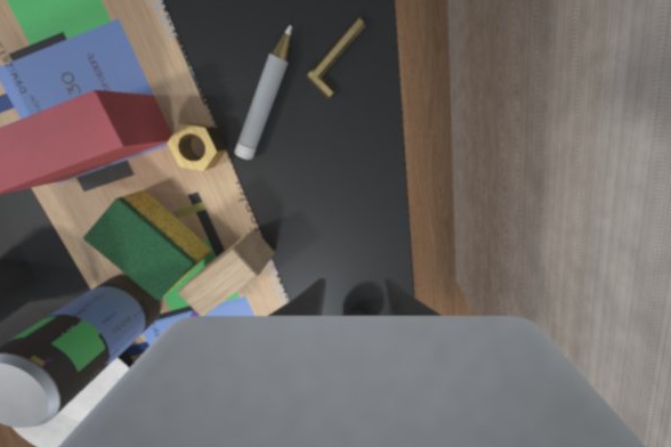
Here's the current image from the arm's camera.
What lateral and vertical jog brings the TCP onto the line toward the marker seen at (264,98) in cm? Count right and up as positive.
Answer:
[-7.8, 10.2]
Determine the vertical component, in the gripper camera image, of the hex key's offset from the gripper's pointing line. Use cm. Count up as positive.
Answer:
13.5
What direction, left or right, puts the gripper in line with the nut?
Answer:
left
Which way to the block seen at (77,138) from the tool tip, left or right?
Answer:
left
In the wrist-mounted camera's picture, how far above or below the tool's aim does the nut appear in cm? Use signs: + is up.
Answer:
5.6
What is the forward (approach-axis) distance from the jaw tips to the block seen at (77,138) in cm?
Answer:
9.1
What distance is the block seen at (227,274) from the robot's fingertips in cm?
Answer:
15.9
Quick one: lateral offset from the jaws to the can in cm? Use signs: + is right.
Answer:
-22.2
